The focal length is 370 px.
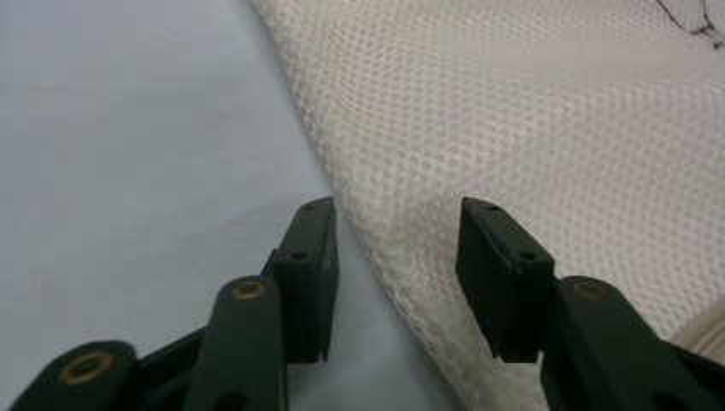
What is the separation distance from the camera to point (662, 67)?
156mm

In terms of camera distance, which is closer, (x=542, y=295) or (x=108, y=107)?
(x=542, y=295)

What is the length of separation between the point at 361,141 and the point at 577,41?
4.62 inches

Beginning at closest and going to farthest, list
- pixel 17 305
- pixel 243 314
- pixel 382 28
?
pixel 243 314, pixel 17 305, pixel 382 28

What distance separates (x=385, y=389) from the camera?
108 millimetres

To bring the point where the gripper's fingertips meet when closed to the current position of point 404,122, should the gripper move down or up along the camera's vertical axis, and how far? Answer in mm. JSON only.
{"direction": "up", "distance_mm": 34}

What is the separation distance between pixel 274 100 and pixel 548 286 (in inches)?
4.20

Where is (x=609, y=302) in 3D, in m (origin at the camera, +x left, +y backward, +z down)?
(-0.043, -0.065, 0.017)

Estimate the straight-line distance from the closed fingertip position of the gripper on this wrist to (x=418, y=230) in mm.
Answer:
12

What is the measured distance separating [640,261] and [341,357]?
10.3cm

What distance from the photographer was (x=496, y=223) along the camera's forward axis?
8.4cm

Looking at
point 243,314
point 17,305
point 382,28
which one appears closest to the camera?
point 243,314

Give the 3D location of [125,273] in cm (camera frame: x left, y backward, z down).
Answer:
(6.8, -10.6, 1.9)

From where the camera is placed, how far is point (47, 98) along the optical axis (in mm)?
120

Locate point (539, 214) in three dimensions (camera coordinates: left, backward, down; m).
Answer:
(-0.056, -0.118, 0.003)

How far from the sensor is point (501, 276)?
0.240 feet

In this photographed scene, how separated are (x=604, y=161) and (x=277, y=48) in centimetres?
12.6

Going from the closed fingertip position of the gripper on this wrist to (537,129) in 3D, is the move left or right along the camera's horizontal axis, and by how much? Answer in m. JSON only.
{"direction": "right", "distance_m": 0.049}

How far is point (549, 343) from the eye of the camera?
0.07m

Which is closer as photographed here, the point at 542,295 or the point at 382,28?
the point at 542,295

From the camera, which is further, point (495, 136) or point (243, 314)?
point (495, 136)

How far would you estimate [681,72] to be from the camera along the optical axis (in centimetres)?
15.3

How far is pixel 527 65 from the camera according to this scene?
14.3 cm

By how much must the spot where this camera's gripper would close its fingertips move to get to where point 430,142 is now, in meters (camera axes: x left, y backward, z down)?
(-0.011, -0.002, -0.027)

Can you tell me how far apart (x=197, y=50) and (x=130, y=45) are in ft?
0.07

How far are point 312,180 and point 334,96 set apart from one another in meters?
0.03

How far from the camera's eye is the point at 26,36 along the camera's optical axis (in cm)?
12.6
